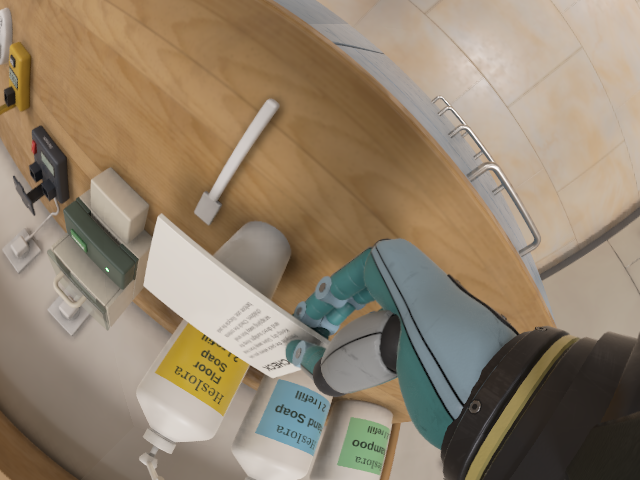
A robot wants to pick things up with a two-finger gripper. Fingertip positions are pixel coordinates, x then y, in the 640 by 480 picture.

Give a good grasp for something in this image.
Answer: [[216, 157], [245, 181]]

